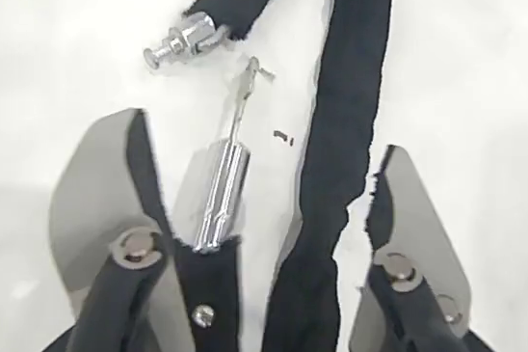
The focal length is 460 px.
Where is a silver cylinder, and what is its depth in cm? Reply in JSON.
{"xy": [224, 188], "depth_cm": 20.9}
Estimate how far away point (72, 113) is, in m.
0.197
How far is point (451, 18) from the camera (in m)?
0.298
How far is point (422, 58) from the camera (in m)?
0.283
